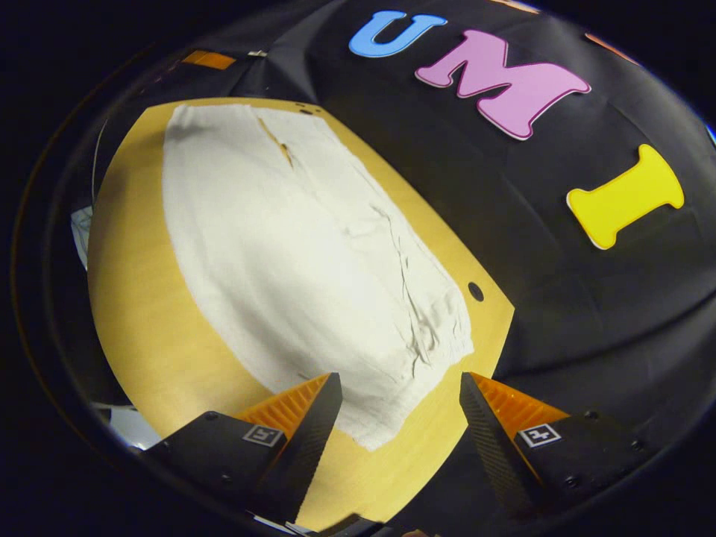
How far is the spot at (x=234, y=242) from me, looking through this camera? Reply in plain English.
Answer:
In camera coordinates, the spot at (x=234, y=242) has a depth of 9.9 in.
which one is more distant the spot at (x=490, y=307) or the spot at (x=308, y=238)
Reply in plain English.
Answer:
Of the spot at (x=490, y=307) and the spot at (x=308, y=238), the more distant from the viewpoint is the spot at (x=490, y=307).
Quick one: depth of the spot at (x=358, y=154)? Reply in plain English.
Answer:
The camera is separated from the spot at (x=358, y=154) by 23.7 in.
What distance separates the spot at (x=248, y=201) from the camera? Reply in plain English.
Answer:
The scene depth at the spot at (x=248, y=201) is 11.8 in.
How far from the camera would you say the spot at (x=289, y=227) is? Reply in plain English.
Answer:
The distance from the camera to the spot at (x=289, y=227) is 12.1 in.
